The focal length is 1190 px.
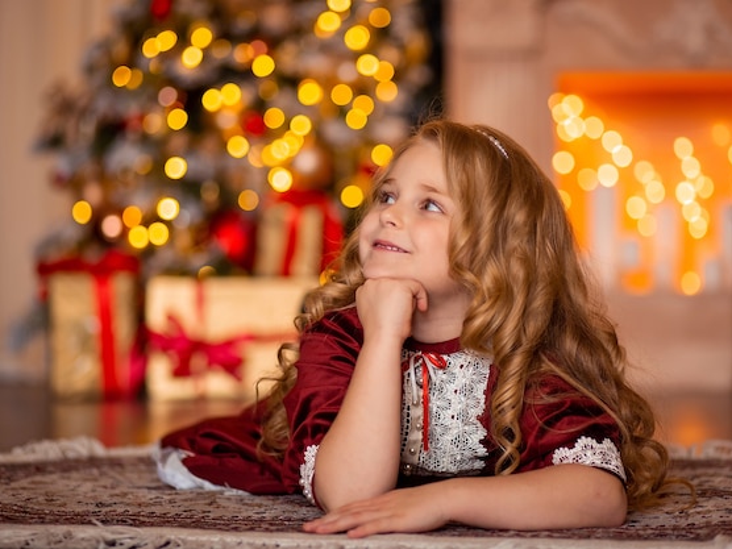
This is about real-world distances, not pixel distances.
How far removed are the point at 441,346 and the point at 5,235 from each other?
3.58 meters

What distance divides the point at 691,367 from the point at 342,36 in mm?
1586

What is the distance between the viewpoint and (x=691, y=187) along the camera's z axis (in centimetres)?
432

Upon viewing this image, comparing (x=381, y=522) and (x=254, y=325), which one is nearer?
(x=381, y=522)

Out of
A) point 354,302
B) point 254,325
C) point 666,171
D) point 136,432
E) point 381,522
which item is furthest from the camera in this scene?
point 666,171

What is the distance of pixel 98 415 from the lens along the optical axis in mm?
3031

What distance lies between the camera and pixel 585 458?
1337mm

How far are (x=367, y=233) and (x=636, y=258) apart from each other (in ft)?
9.45

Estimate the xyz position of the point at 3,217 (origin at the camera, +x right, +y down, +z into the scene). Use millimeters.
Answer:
(-1447, -226, 4723)

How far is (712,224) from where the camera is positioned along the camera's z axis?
4.30 metres

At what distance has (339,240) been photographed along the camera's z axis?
359 cm

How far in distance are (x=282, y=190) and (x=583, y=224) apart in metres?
1.16

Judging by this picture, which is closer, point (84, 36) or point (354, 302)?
point (354, 302)

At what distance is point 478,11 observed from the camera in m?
3.92

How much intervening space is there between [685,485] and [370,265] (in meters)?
0.59

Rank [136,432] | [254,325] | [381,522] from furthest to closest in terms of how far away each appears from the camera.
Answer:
[254,325], [136,432], [381,522]

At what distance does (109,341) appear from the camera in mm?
3539

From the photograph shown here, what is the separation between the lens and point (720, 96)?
4328mm

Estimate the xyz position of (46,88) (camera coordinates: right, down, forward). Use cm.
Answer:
(-127, -74, 472)

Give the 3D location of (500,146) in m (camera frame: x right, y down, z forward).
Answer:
(0.17, -0.16, 1.53)

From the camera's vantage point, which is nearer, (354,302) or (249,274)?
(354,302)

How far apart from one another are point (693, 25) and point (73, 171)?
2080 mm

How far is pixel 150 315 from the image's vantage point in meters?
3.52
